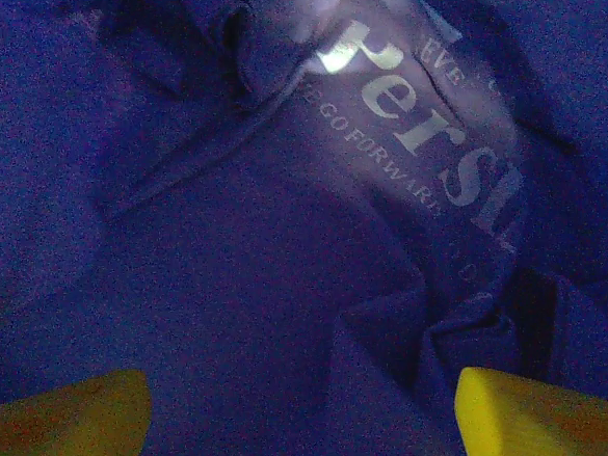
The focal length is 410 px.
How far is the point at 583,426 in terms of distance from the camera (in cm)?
6.9

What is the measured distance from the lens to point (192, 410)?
5.60 inches

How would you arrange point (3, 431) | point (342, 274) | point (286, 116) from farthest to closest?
point (286, 116)
point (342, 274)
point (3, 431)

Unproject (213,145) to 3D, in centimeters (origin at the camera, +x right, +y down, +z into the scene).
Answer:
(-4.1, -3.7, 18.6)

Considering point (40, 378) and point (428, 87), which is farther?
point (428, 87)

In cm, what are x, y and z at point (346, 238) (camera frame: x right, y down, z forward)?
(1.9, 0.5, 18.0)

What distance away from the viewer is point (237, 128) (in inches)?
7.59

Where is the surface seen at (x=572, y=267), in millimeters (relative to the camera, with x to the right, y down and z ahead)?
(130, 19, 198)

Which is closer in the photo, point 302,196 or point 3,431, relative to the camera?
point 3,431

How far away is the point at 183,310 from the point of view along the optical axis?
156mm

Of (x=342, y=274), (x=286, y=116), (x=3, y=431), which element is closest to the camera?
(x=3, y=431)

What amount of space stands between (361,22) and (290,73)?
2.19 inches

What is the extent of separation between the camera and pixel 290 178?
0.189 m

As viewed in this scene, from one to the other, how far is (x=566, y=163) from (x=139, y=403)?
0.235 metres

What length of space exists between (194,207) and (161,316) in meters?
0.049

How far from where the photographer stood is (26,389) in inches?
5.39

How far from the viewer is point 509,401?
0.073 m

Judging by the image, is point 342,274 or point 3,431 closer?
point 3,431

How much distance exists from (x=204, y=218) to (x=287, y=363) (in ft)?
0.228

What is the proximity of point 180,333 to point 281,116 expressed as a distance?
4.47 inches

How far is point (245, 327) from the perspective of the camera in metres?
0.158

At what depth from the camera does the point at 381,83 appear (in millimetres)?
215

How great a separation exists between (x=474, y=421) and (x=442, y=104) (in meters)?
0.173
